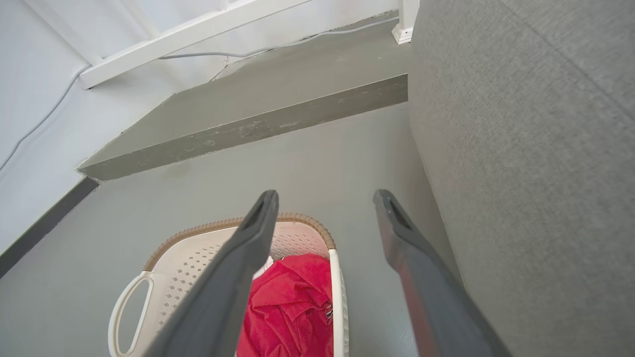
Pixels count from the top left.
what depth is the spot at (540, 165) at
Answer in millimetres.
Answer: approx. 113 mm
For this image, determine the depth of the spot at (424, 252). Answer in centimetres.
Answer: approx. 7.4 cm
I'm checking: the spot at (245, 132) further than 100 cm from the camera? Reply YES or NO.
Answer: NO
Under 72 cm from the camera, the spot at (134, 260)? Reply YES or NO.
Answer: YES
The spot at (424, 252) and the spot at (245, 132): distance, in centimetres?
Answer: approx. 58.9 cm
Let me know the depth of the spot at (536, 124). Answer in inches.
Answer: approx. 4.6 in
